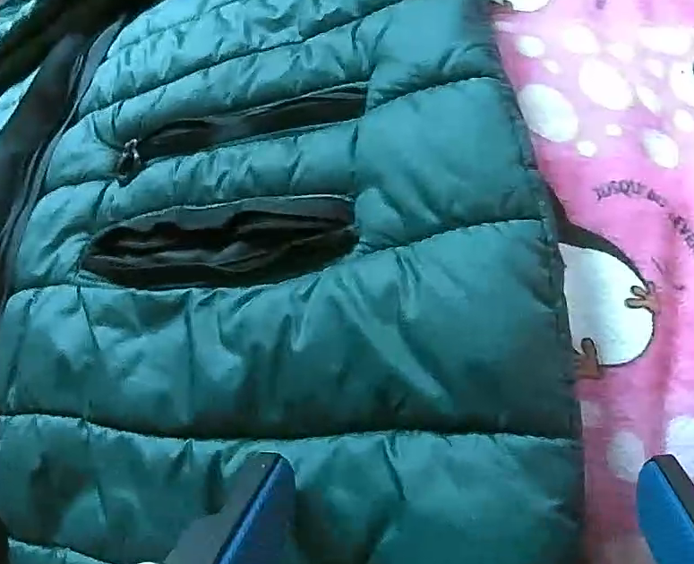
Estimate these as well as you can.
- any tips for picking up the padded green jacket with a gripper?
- pinch a thick fold of the padding gently and keep clear of the zip so it doesn't snag.
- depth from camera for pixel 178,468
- 14.1 cm
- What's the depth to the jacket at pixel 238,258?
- 15.5 cm
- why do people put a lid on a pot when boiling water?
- it keeps the heat in so the water boils faster.
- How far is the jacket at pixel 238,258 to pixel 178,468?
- 6.0 cm
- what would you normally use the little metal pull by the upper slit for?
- it's for sliding the zip open or closed.
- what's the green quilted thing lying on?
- a pink spotted fabric
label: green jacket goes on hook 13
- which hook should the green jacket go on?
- it should go on hook 13.
